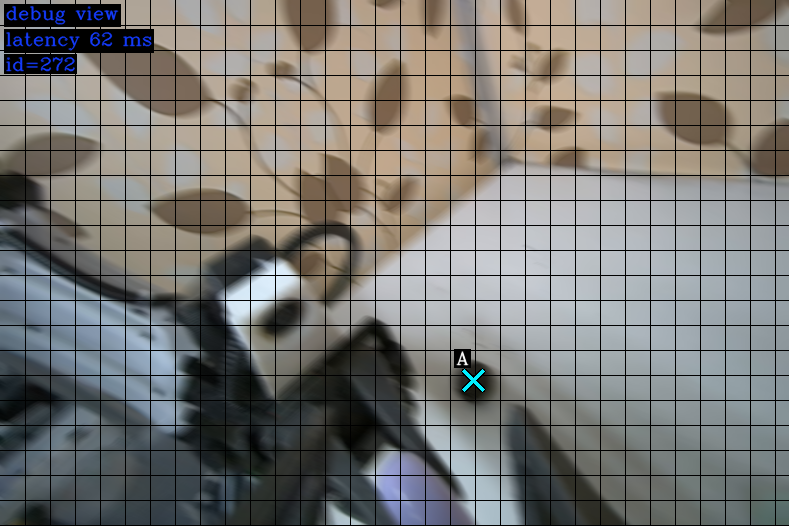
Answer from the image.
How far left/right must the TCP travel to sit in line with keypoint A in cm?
Right 7.0 centimeters
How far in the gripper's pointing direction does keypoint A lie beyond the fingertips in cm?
About 20.0 centimeters
